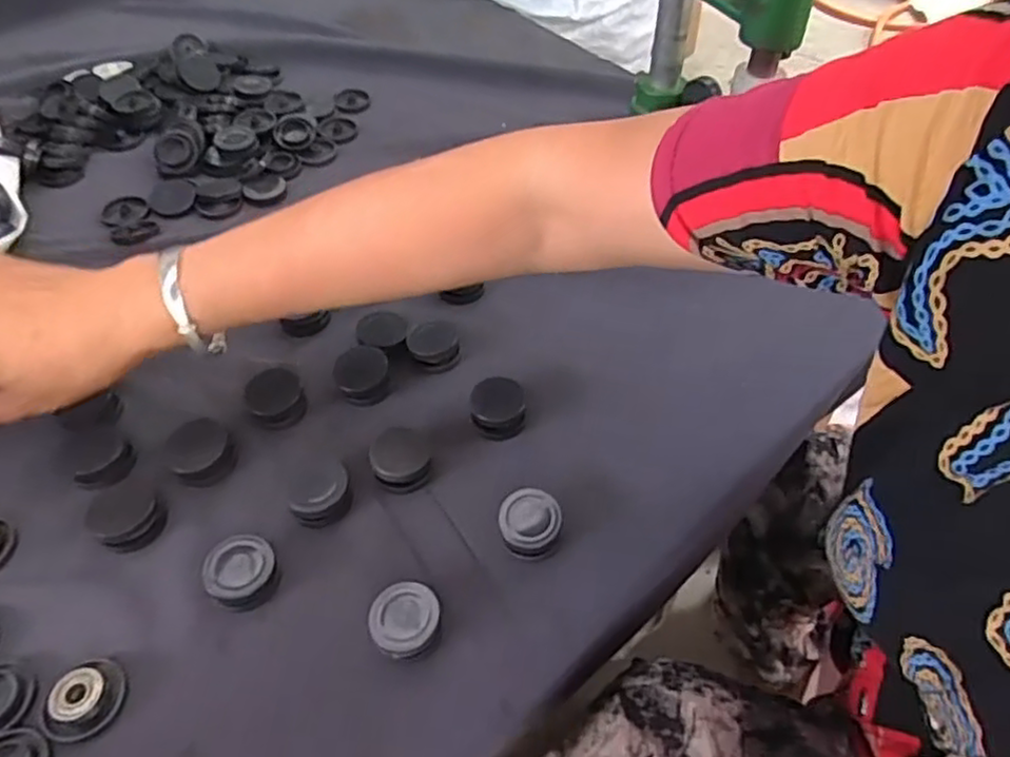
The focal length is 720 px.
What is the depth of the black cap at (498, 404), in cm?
43.3
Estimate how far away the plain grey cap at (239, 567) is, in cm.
35.3
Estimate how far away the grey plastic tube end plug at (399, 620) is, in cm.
34.4
